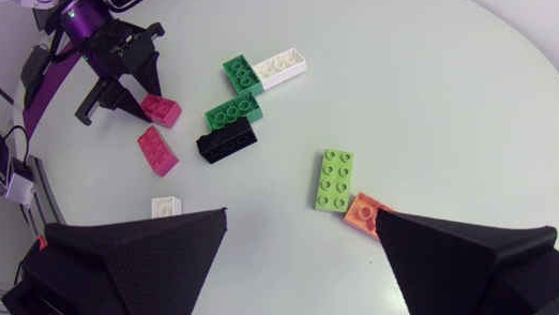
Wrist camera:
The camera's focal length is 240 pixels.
Q: Let's figure out how wide the green brick at (336, 164) is.
A: 31 mm
